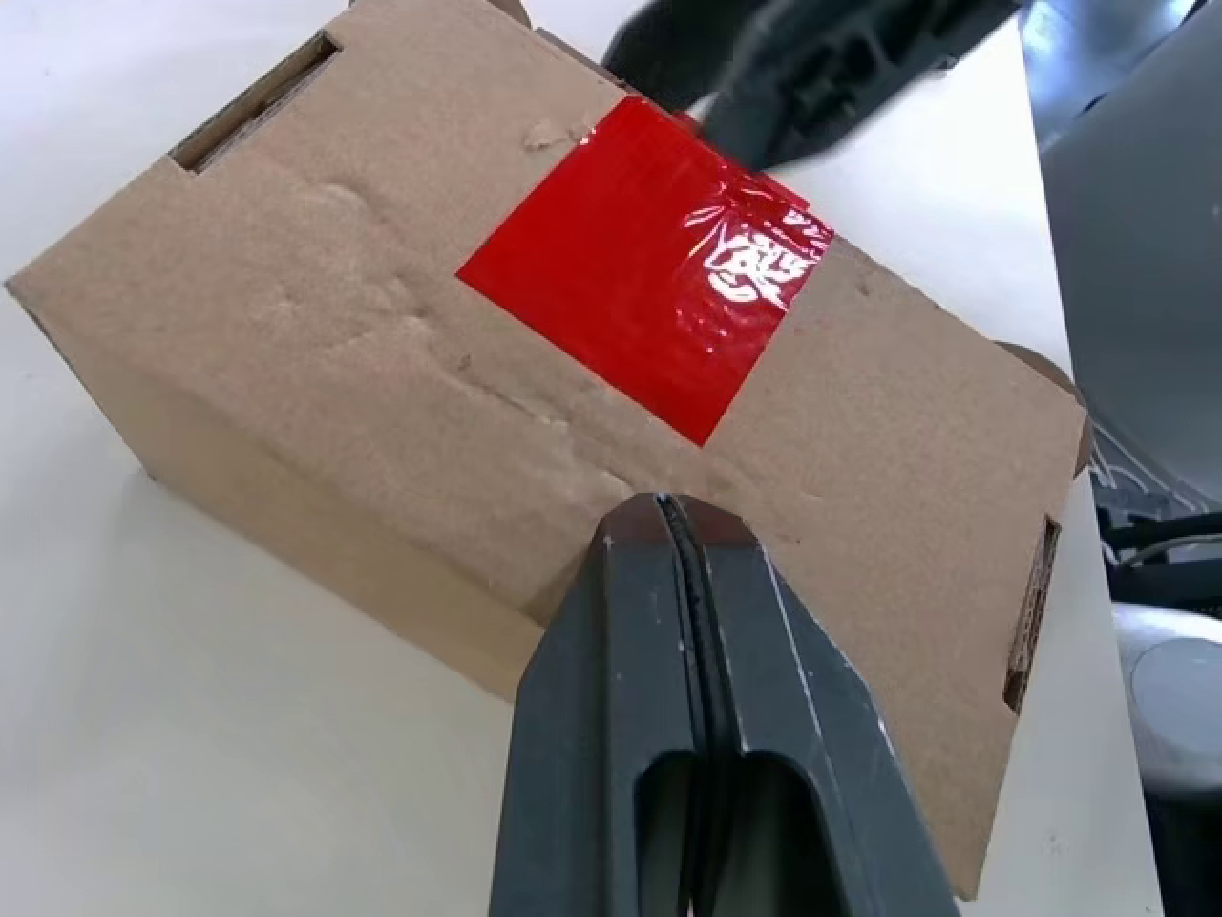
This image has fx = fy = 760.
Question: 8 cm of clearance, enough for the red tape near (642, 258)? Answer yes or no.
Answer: yes

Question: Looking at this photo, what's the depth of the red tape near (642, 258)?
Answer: The camera is 11.6 cm from the red tape near (642, 258).

